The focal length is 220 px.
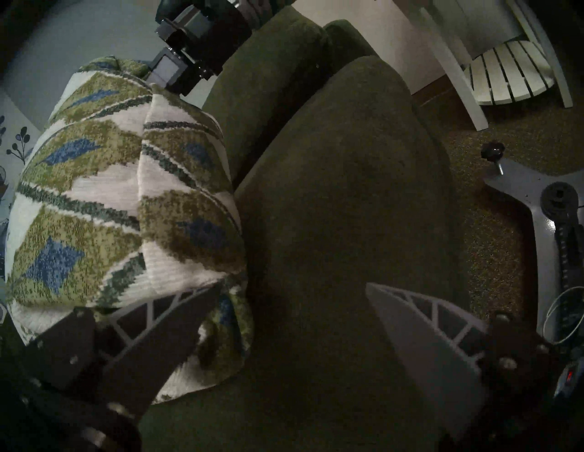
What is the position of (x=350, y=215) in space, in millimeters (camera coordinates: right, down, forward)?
(58, -11, 216)

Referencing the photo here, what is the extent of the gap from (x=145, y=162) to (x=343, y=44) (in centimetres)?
55.6

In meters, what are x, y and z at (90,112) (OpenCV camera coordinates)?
(-0.166, -0.095, 0.147)

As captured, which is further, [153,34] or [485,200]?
[153,34]

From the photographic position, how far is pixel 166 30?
161 millimetres

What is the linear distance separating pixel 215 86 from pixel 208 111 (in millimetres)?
77

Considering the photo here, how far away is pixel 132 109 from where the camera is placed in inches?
6.49

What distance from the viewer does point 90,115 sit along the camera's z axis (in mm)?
145

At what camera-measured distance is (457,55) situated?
803 millimetres

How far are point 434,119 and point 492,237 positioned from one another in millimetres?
699

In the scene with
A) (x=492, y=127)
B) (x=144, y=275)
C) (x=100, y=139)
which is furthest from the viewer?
(x=492, y=127)

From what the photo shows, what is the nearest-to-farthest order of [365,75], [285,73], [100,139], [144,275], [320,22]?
1. [144,275]
2. [100,139]
3. [365,75]
4. [285,73]
5. [320,22]

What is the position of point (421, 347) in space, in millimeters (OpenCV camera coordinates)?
(45, 41, 70)

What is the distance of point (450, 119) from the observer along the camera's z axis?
2.847 feet

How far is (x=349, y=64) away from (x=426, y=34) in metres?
0.396

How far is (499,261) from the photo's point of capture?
0.476 meters

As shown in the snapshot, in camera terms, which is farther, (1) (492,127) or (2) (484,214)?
(1) (492,127)

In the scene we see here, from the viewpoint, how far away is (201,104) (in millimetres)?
1350

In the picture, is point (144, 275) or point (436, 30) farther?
point (436, 30)

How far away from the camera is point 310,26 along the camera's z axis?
0.409 metres

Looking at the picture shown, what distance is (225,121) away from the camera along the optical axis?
0.592m

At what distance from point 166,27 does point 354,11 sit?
1304mm

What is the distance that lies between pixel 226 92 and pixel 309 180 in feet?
1.571
